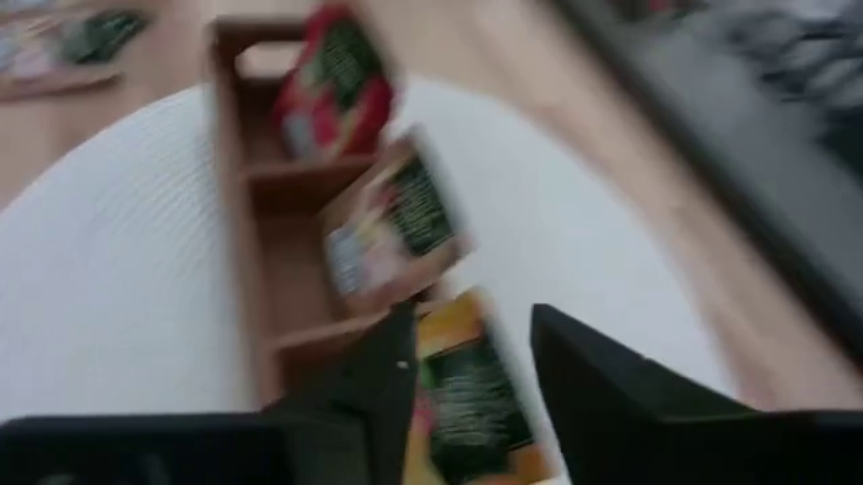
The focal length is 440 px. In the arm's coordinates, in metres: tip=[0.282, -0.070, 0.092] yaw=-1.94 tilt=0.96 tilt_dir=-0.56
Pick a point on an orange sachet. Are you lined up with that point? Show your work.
Orange sachet: at (464, 384)
Where the gripper would land if it went straight down: (423, 379)
Offset right in the picture ≈ 0.013 m
Offset up in the picture ≈ -0.003 m
Picture right, in the arm's axes = (cos(yaw), sin(yaw)) = (cos(-1.94), sin(-1.94)) = (-0.361, -0.933)
Picture up, in the arm's axes = (-sin(yaw), cos(yaw)) = (0.933, -0.361)
Move = offset right * picture right + offset up * picture up = 0.013 * (-0.361, -0.933) + (-0.003) * (0.933, -0.361) = (-0.007, -0.011) m
Goal = tip + move = (0.282, -0.070) + (-0.007, -0.011) = (0.275, -0.081) m
Distance to move = sqrt((-0.007)^2 + (-0.011)^2) = 0.013 m
Lined up (within 0.02 m)? 0.013 < 0.02, so yes
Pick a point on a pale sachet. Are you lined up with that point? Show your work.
Pale sachet: at (391, 232)
Where the gripper would land if it went straight down: (423, 379)
Offset right in the picture ≈ -0.013 m
Offset up in the picture ≈ 0.065 m
Picture right, in the arm's axes = (cos(yaw), sin(yaw)) = (cos(-1.94), sin(-1.94)) = (-0.361, -0.933)
Picture up, in the arm's axes = (-sin(yaw), cos(yaw)) = (0.933, -0.361)
Move = offset right * picture right + offset up * picture up = -0.013 * (-0.361, -0.933) + 0.065 * (0.933, -0.361) = (0.065, -0.011) m
Goal = tip + move = (0.282, -0.070) + (0.065, -0.011) = (0.347, -0.081) m
Distance to move = sqrt(0.065^2 + (-0.011)^2) = 0.066 m
Lined up (within 0.02 m)? 0.066 >= 0.02, so no
